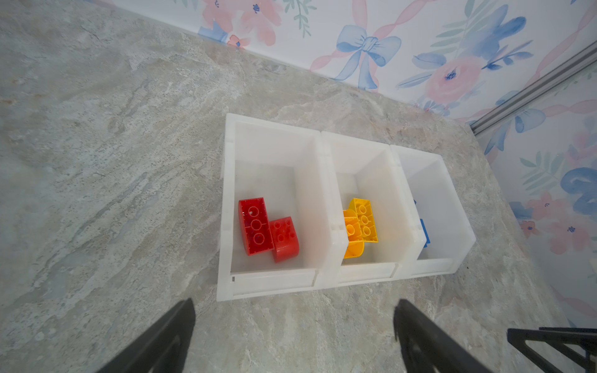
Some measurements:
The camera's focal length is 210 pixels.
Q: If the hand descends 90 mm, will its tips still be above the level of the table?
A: Yes.
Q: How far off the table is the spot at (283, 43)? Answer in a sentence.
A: It's 19 mm up.
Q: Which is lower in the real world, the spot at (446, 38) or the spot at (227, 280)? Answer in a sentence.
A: It's the spot at (227, 280).
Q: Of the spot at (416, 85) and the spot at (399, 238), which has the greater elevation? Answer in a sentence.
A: It's the spot at (399, 238).
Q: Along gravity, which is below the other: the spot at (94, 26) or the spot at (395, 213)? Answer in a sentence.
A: The spot at (94, 26) is lower.
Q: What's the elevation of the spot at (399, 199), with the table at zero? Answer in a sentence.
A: It's 80 mm up.
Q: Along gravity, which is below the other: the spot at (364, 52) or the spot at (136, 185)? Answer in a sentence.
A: The spot at (136, 185) is lower.
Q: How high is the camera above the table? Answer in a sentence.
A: It's 270 mm up.
